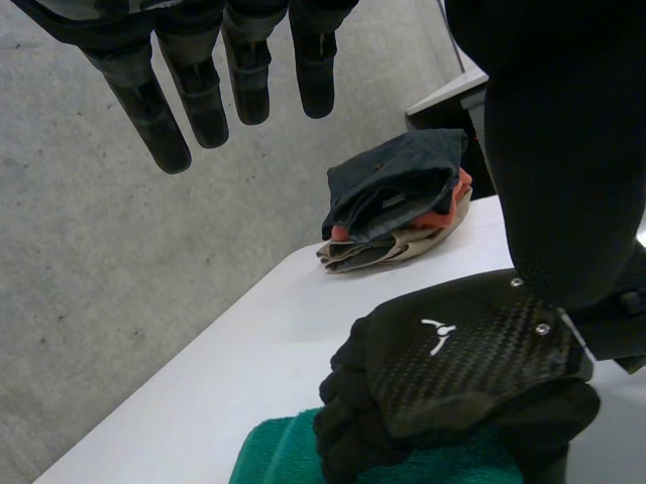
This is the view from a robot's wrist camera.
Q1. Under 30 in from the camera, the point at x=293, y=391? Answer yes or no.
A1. yes

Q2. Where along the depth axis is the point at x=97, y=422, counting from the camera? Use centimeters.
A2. approximately 61 cm

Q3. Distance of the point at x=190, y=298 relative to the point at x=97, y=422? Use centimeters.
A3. approximately 25 cm

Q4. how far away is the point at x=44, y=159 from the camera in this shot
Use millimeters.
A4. approximately 619 mm

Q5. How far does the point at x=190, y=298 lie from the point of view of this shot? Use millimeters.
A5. approximately 770 mm

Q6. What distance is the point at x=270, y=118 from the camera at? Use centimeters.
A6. approximately 104 cm

